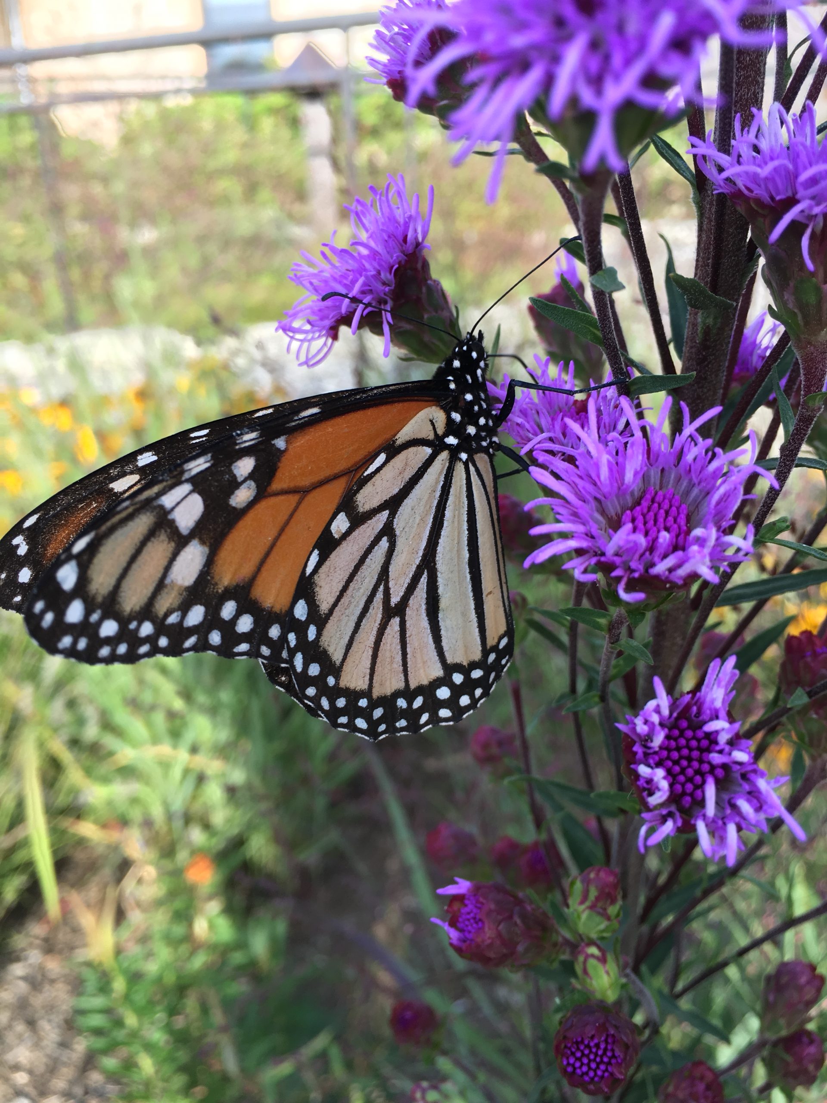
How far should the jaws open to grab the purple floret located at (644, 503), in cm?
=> 3.2 cm.
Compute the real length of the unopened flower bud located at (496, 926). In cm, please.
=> 2.1 cm.
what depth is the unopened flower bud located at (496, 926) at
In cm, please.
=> 17.6 cm.
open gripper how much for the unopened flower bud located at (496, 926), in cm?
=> 1.3 cm.
